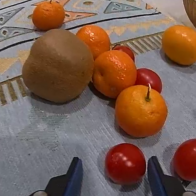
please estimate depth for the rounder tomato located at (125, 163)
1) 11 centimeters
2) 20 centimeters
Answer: 1)
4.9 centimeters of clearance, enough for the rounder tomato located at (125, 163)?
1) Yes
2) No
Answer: 1)
